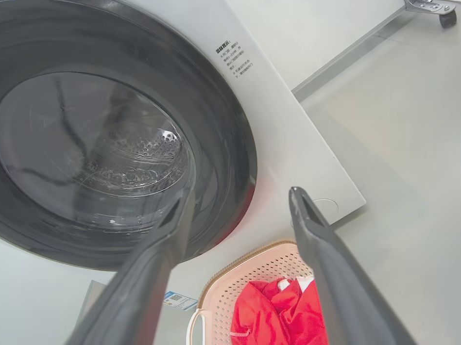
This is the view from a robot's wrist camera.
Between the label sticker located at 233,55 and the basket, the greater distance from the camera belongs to the basket.
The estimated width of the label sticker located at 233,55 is 0.033 m.
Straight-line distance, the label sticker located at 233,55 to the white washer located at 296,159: 0.208 m.
